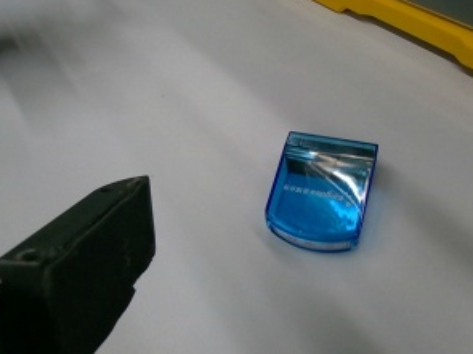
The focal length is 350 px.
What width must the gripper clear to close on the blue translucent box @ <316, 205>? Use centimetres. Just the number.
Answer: 4.6
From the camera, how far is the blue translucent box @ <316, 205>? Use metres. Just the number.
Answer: 0.169
